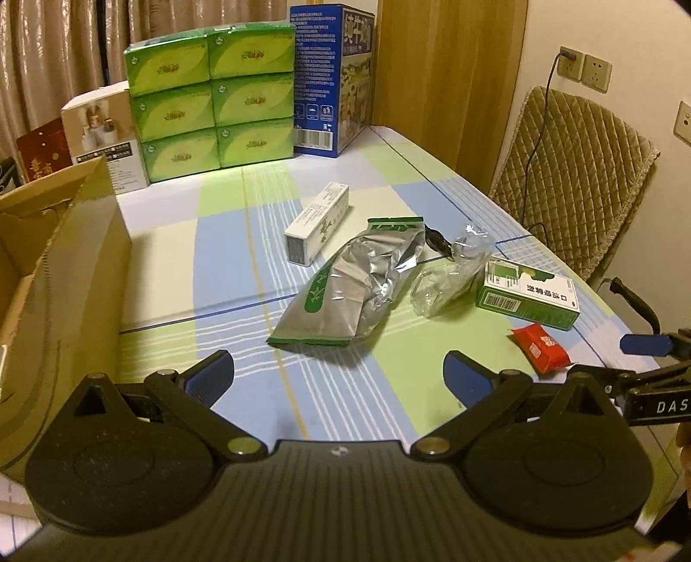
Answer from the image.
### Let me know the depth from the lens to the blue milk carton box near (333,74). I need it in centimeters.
45.8 centimeters

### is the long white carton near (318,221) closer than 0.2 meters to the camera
no

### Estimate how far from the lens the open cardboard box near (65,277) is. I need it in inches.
6.7 inches

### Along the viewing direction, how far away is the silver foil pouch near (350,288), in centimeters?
26.7 centimeters

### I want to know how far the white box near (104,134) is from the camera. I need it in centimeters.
38.2 centimeters

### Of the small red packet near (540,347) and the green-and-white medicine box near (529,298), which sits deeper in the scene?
the green-and-white medicine box

